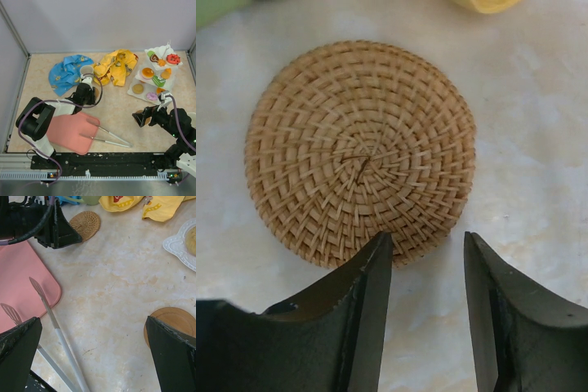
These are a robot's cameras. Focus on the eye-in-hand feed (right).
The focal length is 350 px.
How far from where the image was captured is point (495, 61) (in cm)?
16.4

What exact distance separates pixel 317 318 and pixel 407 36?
0.455 ft

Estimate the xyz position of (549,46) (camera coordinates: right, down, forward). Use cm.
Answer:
(7.8, -7.4, 16.6)

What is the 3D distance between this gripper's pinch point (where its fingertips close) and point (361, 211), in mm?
31

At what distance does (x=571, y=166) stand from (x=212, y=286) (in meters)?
0.172

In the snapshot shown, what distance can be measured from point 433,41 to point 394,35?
18mm

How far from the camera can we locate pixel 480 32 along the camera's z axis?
16.4 centimetres

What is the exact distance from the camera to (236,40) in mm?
156

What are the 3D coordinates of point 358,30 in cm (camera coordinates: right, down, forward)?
(-1.5, -7.4, 16.0)

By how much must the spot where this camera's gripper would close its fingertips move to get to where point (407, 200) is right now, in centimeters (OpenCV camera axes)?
(-0.8, -1.7, 0.7)

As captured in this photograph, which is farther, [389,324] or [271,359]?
[389,324]

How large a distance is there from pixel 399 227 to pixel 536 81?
0.319 feet

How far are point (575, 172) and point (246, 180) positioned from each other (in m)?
0.154

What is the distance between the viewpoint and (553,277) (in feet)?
0.545

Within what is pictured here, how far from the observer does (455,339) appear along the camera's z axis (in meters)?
0.163

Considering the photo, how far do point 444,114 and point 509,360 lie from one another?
0.378 ft

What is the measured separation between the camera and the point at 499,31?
16.4cm

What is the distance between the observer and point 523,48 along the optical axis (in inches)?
6.51

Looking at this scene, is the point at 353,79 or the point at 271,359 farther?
the point at 353,79

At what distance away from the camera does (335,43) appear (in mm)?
155

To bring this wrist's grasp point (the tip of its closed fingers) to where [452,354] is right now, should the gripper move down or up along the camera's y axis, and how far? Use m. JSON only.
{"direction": "down", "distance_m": 0.055}

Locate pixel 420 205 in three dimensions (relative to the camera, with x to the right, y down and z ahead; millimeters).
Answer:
(13, 4, 157)

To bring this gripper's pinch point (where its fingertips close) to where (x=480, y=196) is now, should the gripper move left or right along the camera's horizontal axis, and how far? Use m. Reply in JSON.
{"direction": "right", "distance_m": 0.027}

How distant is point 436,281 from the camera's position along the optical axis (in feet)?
0.531
